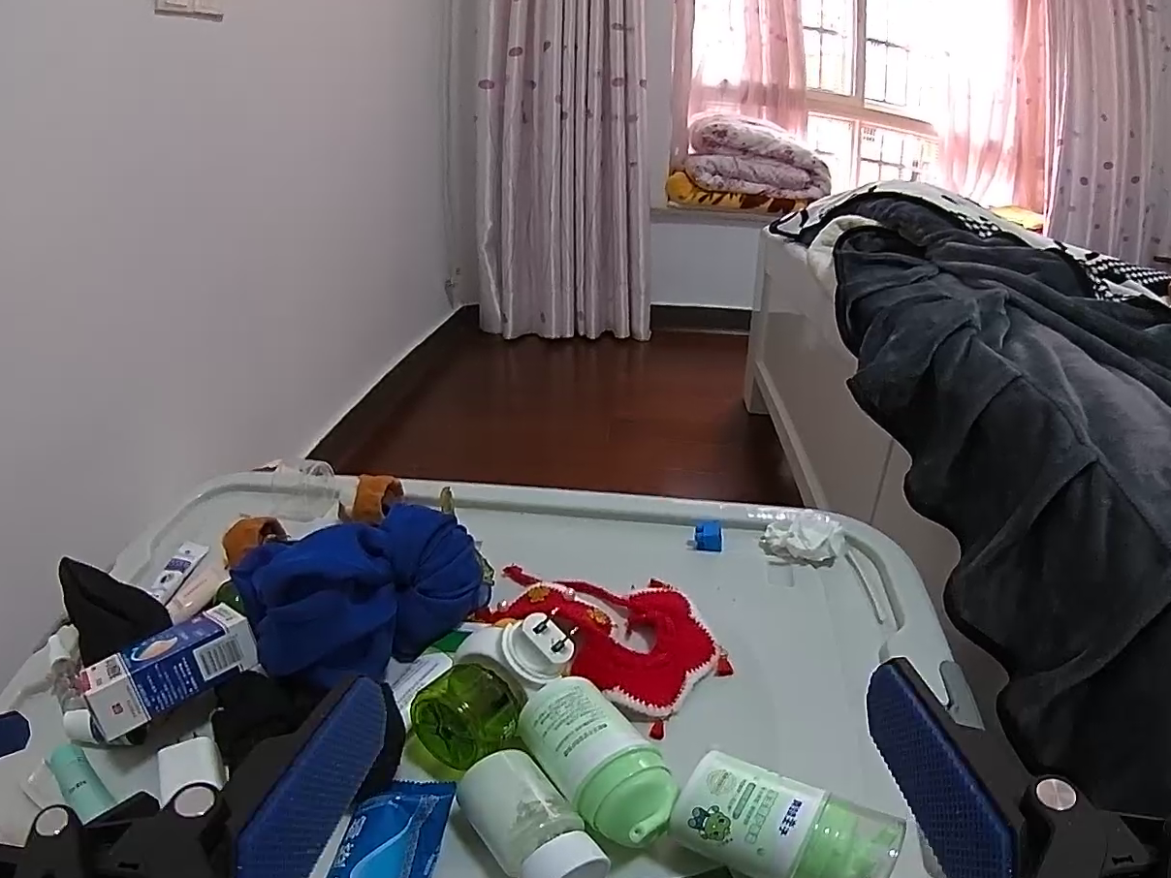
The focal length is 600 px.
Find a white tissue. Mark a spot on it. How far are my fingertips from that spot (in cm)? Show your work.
Where the fingertips would meet: pixel (630, 672), depth ≈ 12.9 cm
White tissue: pixel (805, 537), depth ≈ 40.4 cm
Forward = object depth - fingertip depth = 40.4 - 12.9 = 27.5 cm
Right of the fingertips ≈ 12.5 cm
Down from the fingertips ≈ -1.6 cm
Straight-line distance = sqrt(forward^2 + right^2 + down^2) = sqrt(27.5^2 + 12.5^2 + (-1.6)^2) = 30.2 cm
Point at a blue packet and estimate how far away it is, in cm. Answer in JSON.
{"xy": [385, 861], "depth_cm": 20.2}
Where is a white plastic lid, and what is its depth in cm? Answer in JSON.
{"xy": [568, 865], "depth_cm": 20.0}
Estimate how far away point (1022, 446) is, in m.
0.324
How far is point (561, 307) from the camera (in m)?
1.871
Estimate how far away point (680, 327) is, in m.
2.038
